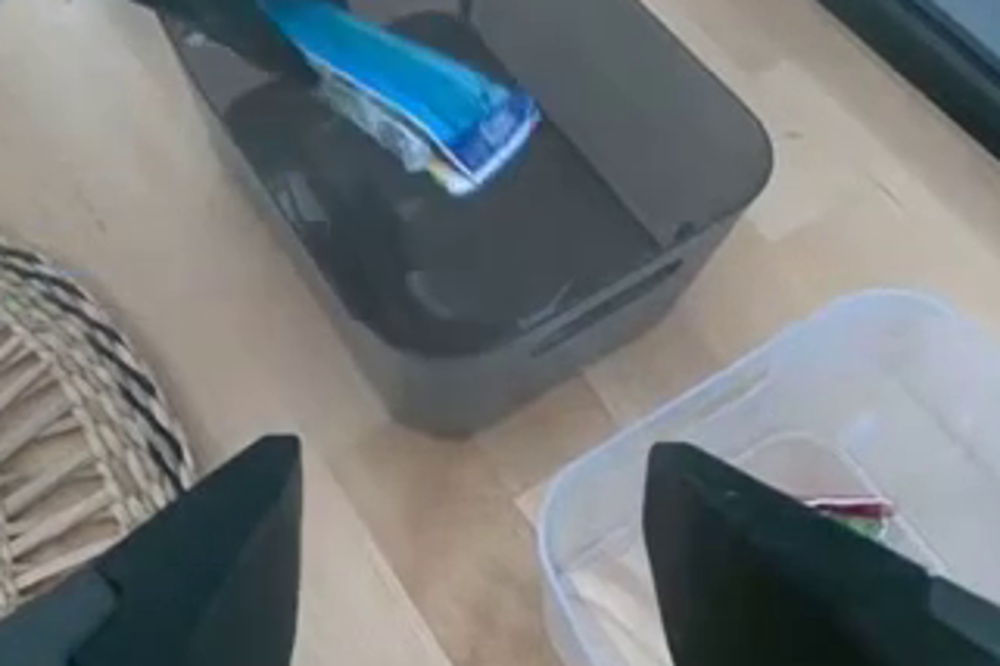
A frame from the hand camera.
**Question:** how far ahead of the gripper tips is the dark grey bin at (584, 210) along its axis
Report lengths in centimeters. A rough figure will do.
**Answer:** 29

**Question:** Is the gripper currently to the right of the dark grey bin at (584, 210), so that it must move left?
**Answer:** No.

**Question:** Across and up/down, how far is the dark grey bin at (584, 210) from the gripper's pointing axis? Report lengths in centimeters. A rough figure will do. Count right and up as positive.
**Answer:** 7, -4

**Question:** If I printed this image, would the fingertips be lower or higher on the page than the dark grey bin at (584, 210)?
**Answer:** Lower.

